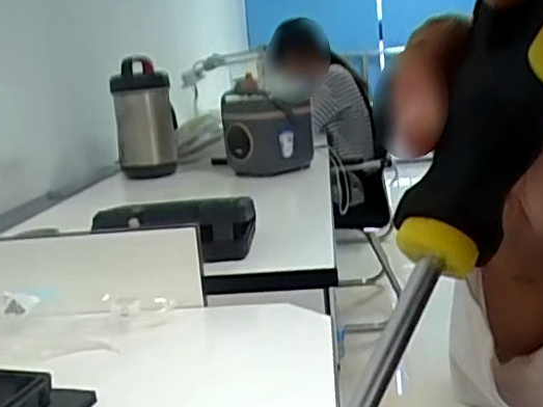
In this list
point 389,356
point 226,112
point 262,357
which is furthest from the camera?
point 226,112

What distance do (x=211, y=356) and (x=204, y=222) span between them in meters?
0.20

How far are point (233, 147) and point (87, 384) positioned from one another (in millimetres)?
938

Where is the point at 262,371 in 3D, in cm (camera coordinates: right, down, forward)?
(-1.1, 19.5, 75.0)

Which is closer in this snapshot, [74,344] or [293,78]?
[74,344]

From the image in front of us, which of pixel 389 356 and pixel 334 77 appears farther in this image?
pixel 334 77

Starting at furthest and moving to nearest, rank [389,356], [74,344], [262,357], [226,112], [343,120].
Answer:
[343,120], [226,112], [262,357], [74,344], [389,356]

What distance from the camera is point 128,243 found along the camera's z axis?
75.2 centimetres

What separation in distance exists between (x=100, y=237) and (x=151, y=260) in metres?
0.08

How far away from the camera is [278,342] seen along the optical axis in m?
0.74

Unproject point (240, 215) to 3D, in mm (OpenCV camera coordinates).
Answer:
(-42, 16, 877)

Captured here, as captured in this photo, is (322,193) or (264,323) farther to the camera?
(322,193)

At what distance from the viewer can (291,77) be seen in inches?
78.74

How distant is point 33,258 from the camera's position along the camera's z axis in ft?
2.47

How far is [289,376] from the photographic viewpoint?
760 mm

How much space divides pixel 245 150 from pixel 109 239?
0.86 metres

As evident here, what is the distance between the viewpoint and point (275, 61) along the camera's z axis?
1.81m

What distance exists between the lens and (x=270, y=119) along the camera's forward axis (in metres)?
1.58

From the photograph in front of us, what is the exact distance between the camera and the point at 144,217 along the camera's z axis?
0.88 metres

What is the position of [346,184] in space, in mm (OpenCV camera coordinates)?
(262, -67, 2263)

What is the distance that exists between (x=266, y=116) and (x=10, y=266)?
0.92 metres

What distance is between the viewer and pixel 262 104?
1587 mm

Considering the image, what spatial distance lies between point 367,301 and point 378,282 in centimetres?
25.3
